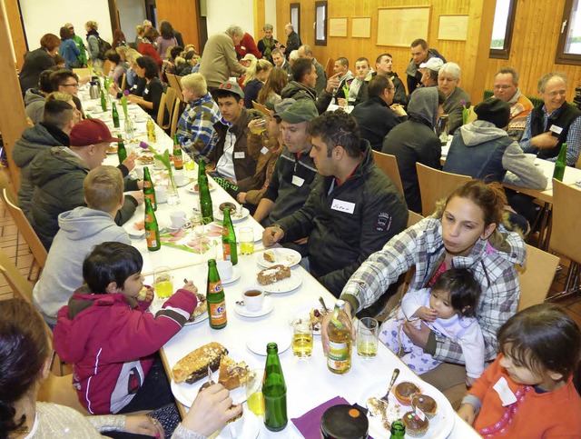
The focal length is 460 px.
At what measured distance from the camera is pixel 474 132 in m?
3.33

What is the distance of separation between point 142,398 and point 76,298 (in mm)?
539

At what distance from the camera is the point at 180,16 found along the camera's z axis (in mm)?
14023

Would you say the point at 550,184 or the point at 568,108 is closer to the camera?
the point at 550,184

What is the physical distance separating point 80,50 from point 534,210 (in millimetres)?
9982

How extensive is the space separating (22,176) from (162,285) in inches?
85.4

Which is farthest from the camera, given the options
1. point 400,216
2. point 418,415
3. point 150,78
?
point 150,78

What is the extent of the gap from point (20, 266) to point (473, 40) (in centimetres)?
617

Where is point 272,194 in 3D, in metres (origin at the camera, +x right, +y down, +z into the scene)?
(-0.13, -0.19, 3.35)

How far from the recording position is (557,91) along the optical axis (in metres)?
4.23

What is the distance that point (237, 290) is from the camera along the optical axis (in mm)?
2021

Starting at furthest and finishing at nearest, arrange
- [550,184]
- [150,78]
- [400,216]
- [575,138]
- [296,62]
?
1. [150,78]
2. [296,62]
3. [575,138]
4. [550,184]
5. [400,216]

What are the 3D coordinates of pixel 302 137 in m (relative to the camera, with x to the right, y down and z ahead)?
(0.08, -0.54, 3.00)

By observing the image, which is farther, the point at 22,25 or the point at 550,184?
the point at 22,25

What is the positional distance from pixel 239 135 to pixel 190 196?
946 millimetres

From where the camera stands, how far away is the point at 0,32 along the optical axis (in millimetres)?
4293

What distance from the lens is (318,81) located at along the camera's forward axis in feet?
27.3

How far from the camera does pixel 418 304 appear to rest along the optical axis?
1906mm

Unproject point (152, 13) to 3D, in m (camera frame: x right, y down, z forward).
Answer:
(-4.82, -7.17, 15.91)

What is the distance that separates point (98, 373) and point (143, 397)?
11.0 inches

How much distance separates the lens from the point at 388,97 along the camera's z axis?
4598 millimetres

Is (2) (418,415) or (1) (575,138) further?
(1) (575,138)

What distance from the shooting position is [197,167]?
3.80 m
